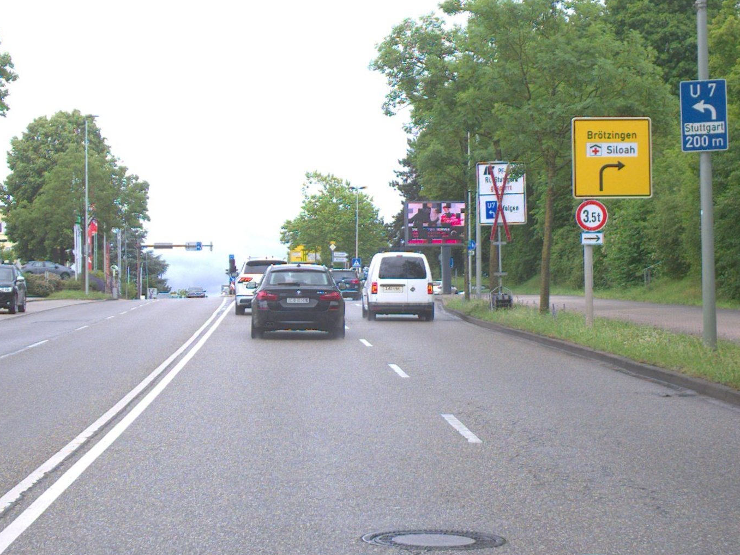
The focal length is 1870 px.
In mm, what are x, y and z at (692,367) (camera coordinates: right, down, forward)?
(4180, 1156, 24285)

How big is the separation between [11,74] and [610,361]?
17968 mm

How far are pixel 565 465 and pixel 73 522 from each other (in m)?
4.60

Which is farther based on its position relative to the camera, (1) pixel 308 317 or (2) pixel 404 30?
(2) pixel 404 30

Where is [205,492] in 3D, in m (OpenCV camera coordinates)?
(-1.06, 1.38, 12.07)

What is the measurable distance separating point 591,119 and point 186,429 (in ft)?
65.5

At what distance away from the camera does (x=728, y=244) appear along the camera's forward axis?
54627 millimetres

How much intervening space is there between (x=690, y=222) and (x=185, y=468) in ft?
175

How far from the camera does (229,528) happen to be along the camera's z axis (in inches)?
422

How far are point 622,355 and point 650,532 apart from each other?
1825 cm

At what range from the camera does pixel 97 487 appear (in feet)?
40.9

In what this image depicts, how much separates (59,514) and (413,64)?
135 feet

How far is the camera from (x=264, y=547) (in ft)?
32.0

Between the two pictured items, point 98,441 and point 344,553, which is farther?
point 98,441

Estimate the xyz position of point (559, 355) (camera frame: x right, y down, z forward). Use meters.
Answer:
(2.99, 1.22, 29.48)

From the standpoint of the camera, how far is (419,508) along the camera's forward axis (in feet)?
37.8

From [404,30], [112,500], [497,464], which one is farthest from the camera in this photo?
[404,30]

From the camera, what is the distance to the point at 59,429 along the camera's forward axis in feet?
55.2

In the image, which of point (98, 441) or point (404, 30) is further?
point (404, 30)

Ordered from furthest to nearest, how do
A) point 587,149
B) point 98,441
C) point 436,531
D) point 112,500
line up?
point 587,149, point 98,441, point 112,500, point 436,531

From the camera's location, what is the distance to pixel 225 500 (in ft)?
38.5

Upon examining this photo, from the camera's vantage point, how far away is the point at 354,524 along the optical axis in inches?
418

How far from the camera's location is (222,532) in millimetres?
10212
